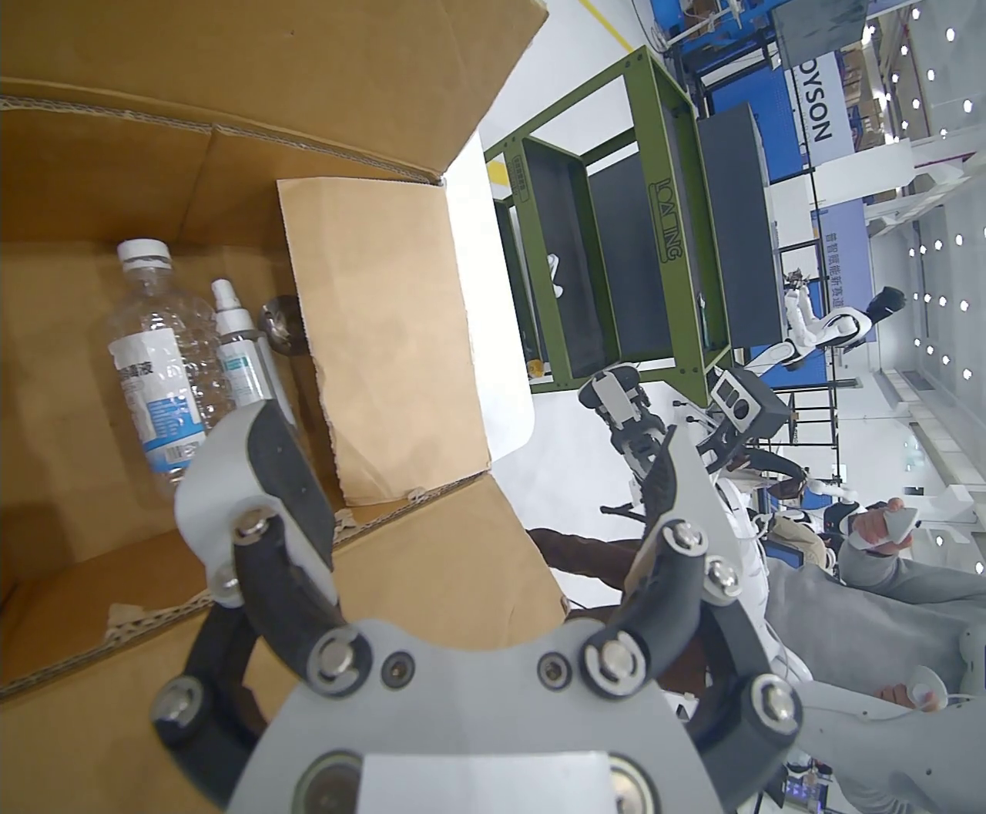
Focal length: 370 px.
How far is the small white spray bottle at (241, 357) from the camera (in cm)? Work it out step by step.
Real size ≈ 3.4 cm
Edge pixels: (223, 365), (267, 348)
Apparent size = sqrt((267 - 223)^2 + (365 - 348)^2) = 47 px
Distance = focal length * real size / apparent size = 370 * 3.4 / 47 = 26.8 cm
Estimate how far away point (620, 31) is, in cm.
289.2
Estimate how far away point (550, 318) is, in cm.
101.7
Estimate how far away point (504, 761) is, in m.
0.047
